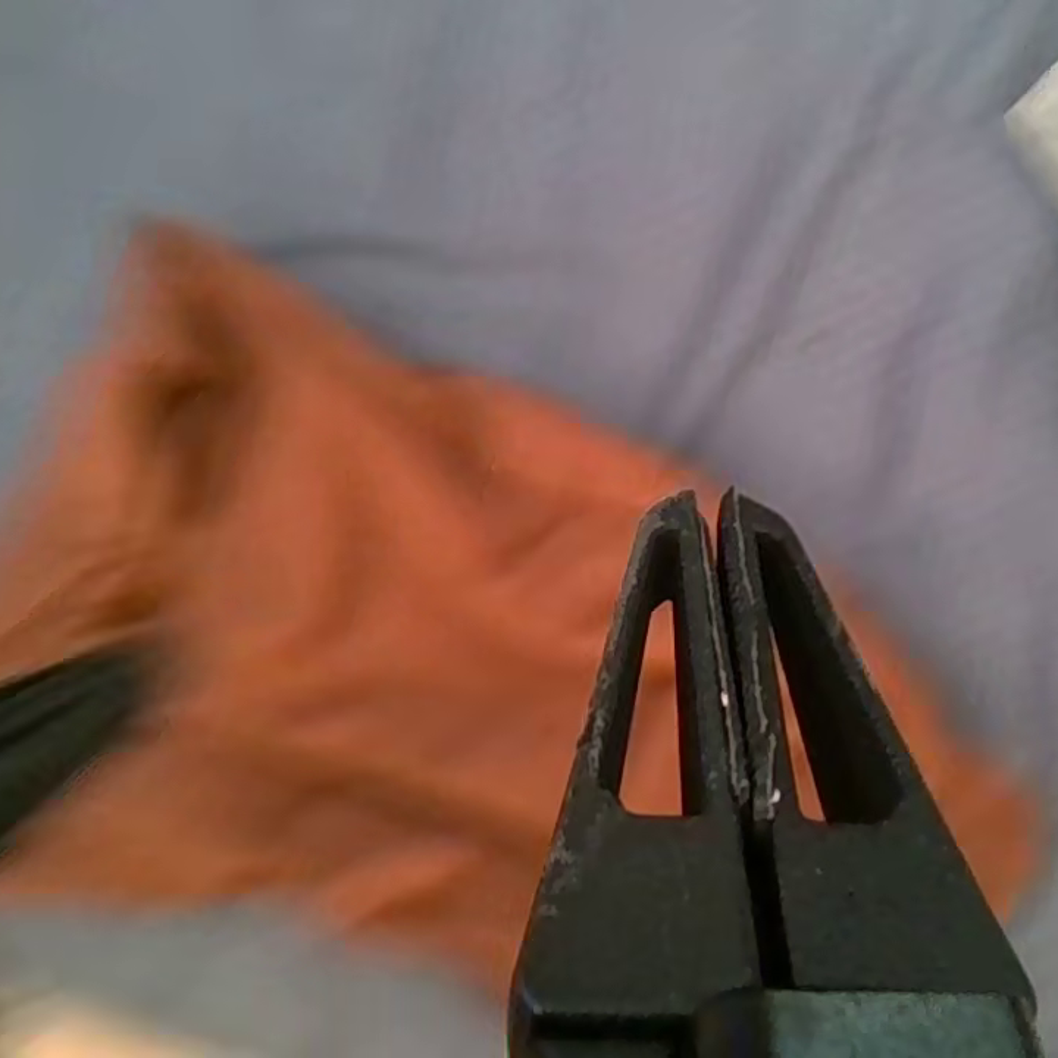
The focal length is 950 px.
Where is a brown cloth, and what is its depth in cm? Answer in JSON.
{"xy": [329, 512], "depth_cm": 30.9}
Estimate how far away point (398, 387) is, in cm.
32.3
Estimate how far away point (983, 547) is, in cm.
32.1
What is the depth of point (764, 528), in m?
0.116
